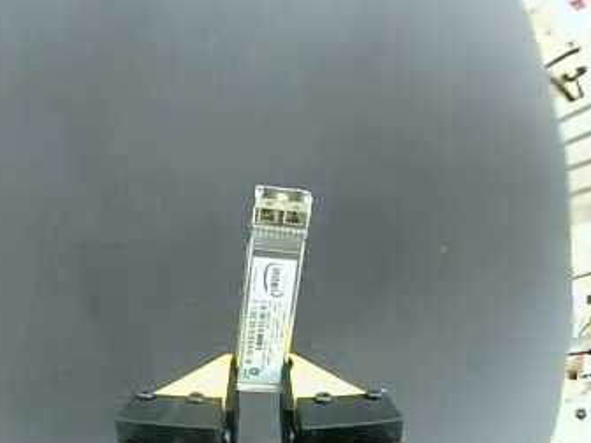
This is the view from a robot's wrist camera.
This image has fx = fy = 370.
Question: Planning a pinch grasp on the slim metallic optical module at (x=282, y=210): how wide is it? No need to be exact.
Answer: 13 mm

